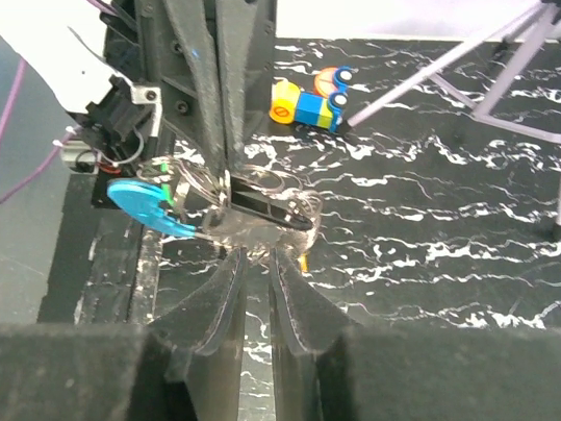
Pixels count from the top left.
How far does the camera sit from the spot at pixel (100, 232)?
Maybe 581 millimeters.
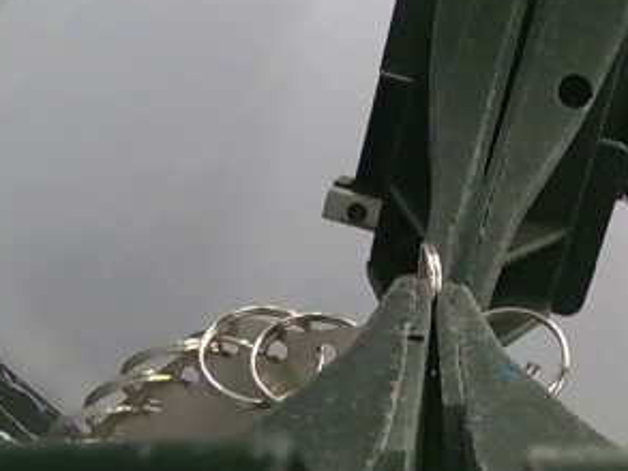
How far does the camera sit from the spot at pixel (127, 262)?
Maybe 816 millimeters.
